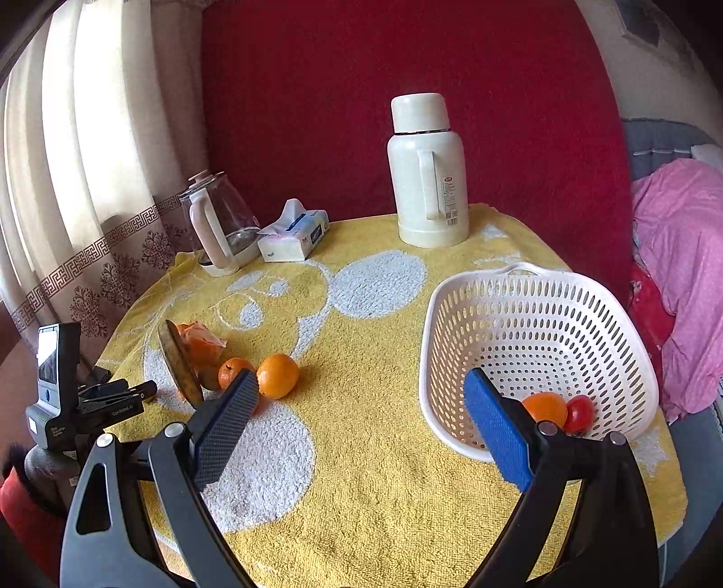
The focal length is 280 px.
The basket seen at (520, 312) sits 22 cm from the camera.
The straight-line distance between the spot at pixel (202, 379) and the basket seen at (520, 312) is 33 cm.
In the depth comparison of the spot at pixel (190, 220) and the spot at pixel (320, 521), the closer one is the spot at pixel (320, 521).
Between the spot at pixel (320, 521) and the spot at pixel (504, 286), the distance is 24 cm.
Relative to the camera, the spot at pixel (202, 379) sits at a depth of 26 cm.
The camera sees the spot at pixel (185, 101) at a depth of 78 cm.
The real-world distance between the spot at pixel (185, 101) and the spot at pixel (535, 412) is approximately 139 cm.
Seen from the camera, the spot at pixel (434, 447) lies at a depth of 18 cm.
